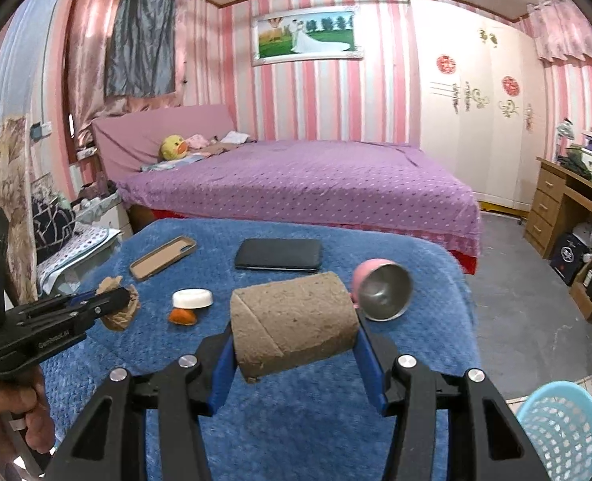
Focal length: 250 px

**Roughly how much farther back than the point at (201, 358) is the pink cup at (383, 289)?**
approximately 24.9 cm

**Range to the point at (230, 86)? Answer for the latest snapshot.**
approximately 269.1 cm

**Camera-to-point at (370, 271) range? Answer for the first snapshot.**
approximately 28.9 cm

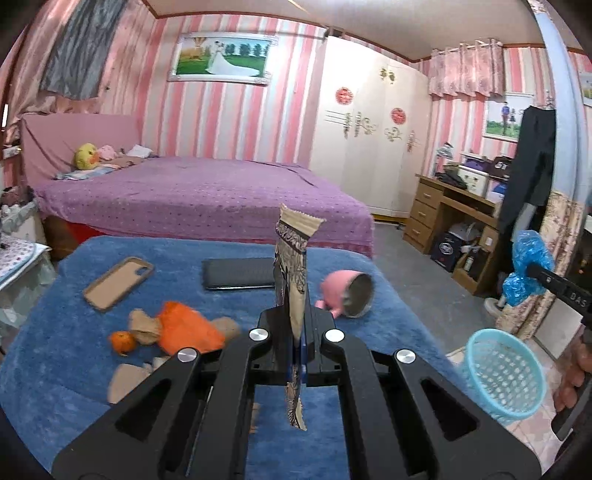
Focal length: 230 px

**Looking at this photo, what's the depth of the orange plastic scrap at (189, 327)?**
approximately 24.4 cm

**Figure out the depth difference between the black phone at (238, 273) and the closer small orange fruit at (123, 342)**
approximately 20.6 cm

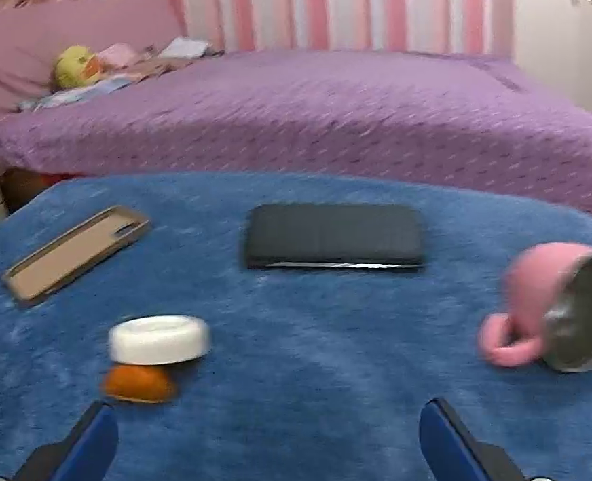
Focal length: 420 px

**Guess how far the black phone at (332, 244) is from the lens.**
approximately 34.1 cm

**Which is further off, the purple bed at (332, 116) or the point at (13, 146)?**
the point at (13, 146)

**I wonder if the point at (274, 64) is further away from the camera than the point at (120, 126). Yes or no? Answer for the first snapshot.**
yes

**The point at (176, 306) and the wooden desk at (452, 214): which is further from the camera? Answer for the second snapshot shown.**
the wooden desk at (452, 214)

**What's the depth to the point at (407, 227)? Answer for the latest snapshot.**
approximately 35.2 cm

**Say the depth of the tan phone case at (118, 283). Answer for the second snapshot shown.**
approximately 31.7 cm

